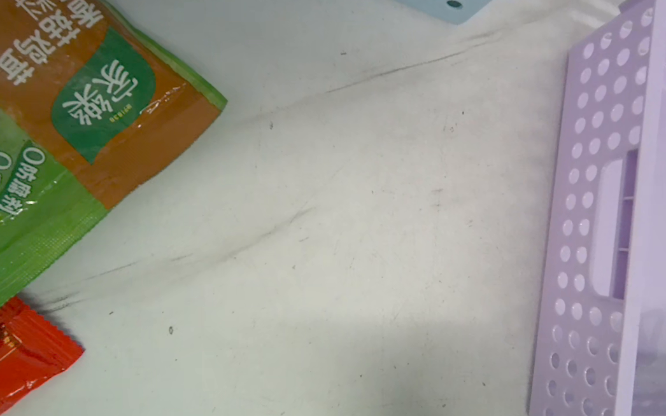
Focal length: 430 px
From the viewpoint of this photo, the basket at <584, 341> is 0.20 m away.
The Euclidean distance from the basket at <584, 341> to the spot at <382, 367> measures 0.11 m.
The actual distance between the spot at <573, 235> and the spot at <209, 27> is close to 0.21 m.
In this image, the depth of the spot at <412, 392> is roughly 0.23 m.
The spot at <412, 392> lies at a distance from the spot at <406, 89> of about 0.16 m.
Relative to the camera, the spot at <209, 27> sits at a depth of 0.22 m.
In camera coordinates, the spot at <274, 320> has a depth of 0.22 m.
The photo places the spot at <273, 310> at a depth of 0.22 m.
